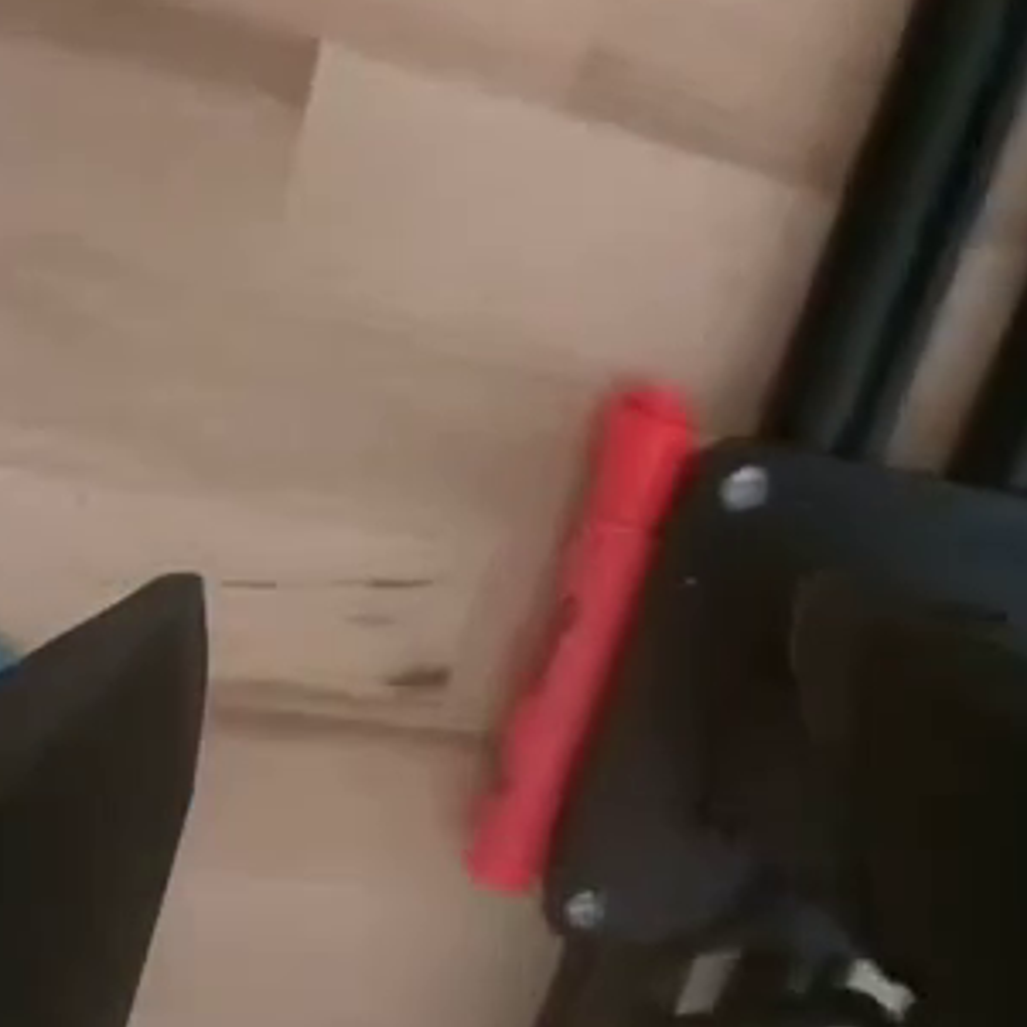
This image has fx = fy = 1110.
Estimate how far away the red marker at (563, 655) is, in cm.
25.5
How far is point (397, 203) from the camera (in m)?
0.217
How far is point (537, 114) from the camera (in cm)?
21.8
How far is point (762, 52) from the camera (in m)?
0.225
